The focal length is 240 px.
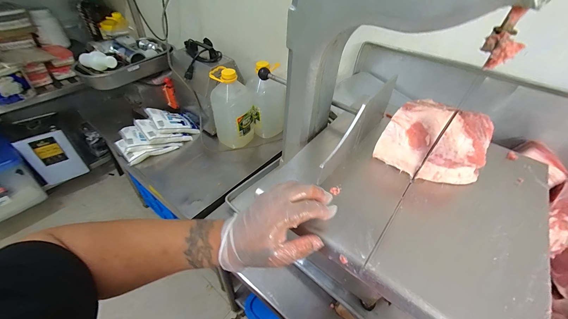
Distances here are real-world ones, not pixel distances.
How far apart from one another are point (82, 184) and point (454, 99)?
2.112 m

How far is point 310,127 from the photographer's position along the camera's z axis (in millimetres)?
487

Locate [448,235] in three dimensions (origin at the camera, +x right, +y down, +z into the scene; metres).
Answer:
(0.234, 0.108, 0.346)

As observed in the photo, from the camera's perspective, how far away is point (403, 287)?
0.965 ft

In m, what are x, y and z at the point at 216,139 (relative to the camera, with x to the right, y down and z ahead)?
(-0.302, -0.091, 1.093)

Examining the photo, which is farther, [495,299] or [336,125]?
[336,125]

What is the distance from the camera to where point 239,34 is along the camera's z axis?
1.217m

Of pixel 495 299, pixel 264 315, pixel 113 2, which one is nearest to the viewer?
pixel 495 299

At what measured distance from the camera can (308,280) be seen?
0.643 meters

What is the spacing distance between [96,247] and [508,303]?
502 millimetres

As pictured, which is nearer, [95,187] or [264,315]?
[264,315]

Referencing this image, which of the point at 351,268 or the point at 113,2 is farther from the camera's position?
the point at 113,2

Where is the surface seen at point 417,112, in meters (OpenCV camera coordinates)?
(0.217, -0.077, 0.396)

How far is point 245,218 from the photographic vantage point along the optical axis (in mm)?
318

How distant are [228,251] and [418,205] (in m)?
0.296

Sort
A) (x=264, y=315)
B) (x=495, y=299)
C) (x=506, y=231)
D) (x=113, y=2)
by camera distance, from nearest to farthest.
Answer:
1. (x=495, y=299)
2. (x=506, y=231)
3. (x=264, y=315)
4. (x=113, y=2)

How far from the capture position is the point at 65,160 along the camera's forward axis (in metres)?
1.435

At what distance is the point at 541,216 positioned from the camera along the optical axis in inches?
14.64

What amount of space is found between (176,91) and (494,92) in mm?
1116

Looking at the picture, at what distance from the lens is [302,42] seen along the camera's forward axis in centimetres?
38.0

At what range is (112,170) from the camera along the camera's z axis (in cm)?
177.2

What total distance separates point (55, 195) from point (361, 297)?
6.261 feet

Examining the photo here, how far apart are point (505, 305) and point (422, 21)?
342mm
